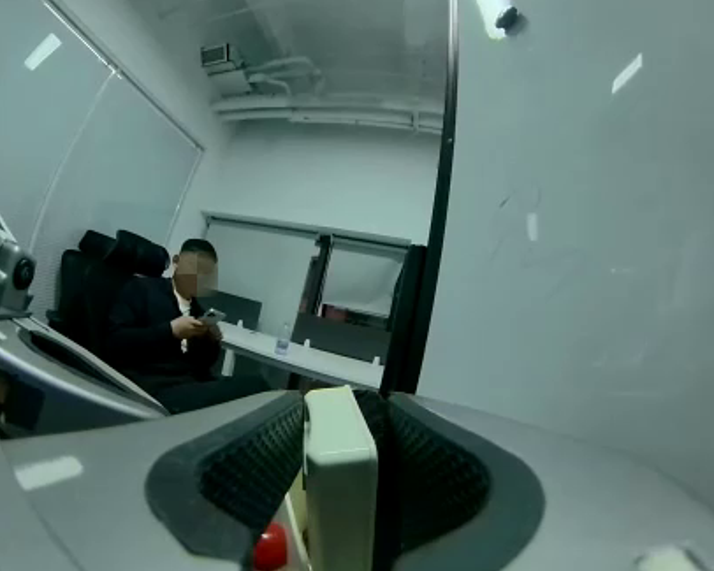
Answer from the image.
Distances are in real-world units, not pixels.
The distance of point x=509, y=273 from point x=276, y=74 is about 2.8 meters.
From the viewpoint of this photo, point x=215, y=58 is 1.8 meters away.
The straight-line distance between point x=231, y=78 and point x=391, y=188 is 2.0 meters.
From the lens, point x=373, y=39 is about 1.7 meters away.
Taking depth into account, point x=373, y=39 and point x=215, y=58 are 1.5 meters apart.
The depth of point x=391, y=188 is 2.2 meters.
